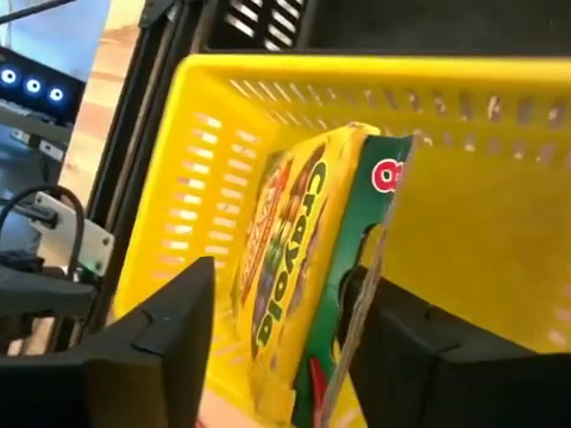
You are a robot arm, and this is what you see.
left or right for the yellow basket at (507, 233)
Right.
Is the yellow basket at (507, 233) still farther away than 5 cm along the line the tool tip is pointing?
Nope.
